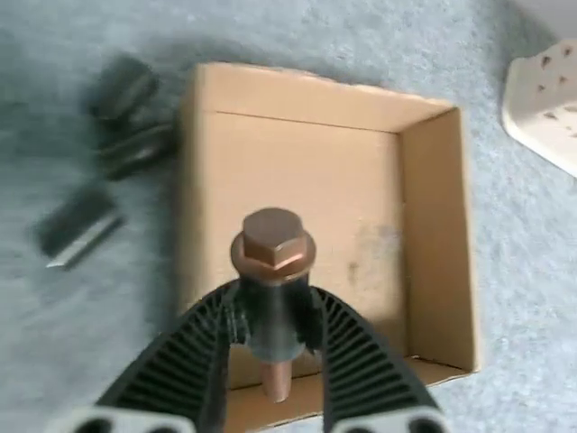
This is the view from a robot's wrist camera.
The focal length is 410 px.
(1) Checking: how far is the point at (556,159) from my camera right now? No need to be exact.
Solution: 362 mm
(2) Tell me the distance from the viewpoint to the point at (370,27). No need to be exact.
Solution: 298 mm
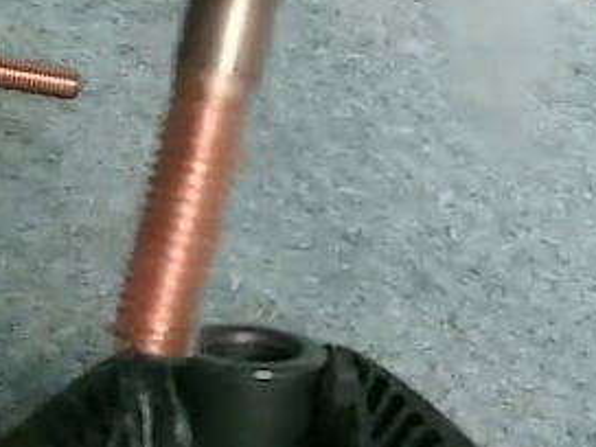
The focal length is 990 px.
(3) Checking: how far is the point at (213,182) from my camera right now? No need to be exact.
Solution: 99 mm
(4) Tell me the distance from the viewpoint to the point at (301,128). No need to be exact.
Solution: 328 mm
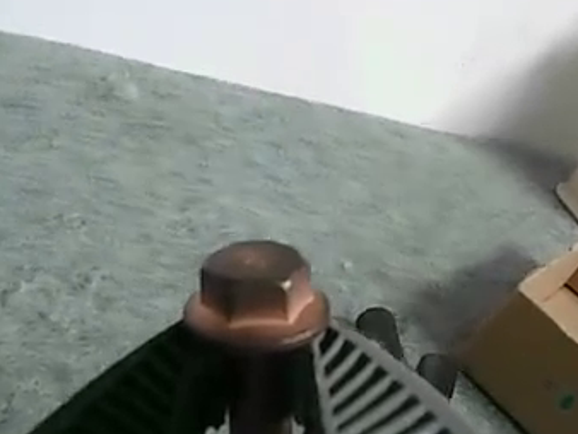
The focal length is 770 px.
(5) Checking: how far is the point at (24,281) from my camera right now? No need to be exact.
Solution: 283 mm
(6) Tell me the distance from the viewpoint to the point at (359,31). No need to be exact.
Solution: 487 mm
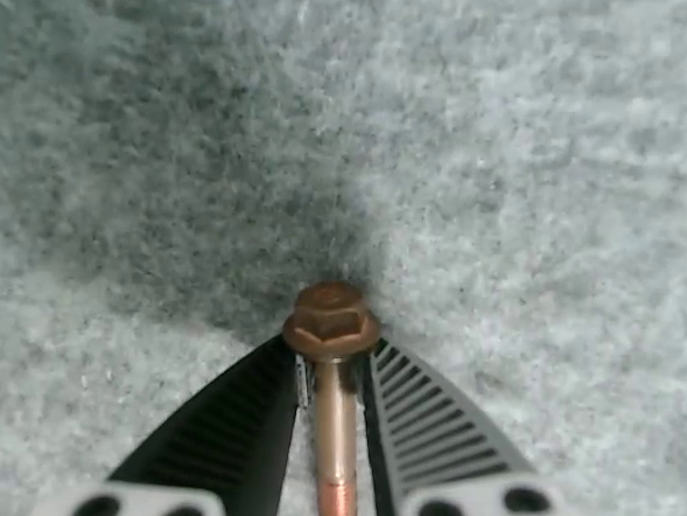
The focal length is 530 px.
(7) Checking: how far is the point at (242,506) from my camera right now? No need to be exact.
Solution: 81 mm
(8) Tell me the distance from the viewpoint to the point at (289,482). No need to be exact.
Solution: 133 mm
